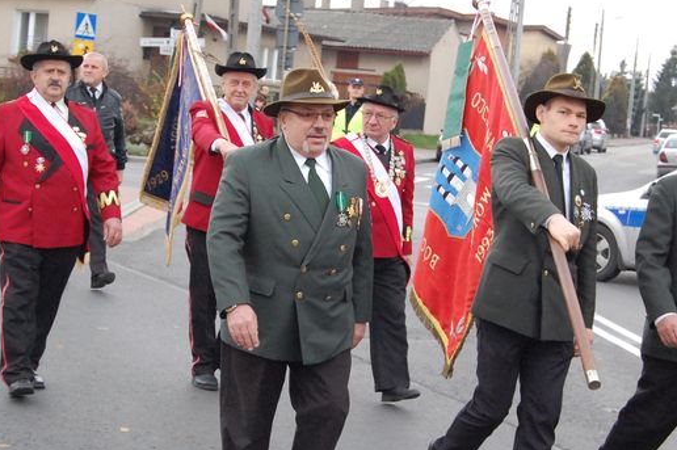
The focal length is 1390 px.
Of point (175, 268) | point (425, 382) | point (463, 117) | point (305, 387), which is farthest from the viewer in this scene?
point (175, 268)

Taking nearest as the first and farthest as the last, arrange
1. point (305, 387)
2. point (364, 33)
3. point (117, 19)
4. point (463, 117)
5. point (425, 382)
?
point (305, 387) < point (463, 117) < point (425, 382) < point (117, 19) < point (364, 33)

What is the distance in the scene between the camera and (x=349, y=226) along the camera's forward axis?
5.59m

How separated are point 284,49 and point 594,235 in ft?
54.7

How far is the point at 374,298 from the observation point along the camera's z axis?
324 inches

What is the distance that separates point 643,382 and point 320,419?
1.52 meters

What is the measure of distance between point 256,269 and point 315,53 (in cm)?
528

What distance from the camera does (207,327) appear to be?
8.47 m

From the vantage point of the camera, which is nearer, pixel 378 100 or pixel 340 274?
pixel 340 274

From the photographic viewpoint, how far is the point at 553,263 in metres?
5.81

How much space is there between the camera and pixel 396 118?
838cm

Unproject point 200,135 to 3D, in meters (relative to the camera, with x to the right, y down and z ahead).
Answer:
(-0.82, -0.53, 8.22)

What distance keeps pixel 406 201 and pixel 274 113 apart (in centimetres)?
276

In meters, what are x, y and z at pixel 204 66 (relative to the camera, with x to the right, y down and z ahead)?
(-0.93, -1.10, 9.66)

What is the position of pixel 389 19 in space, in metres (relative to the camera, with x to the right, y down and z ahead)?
(2.56, -10.43, 70.42)

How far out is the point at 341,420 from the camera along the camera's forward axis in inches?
216

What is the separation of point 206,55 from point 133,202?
6.44 metres

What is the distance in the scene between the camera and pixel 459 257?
741 cm

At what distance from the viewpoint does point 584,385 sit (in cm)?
949

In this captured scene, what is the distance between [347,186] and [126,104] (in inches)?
1300

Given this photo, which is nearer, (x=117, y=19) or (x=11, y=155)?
(x=11, y=155)

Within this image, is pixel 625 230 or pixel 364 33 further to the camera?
pixel 364 33

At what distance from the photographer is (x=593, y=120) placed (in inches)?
235
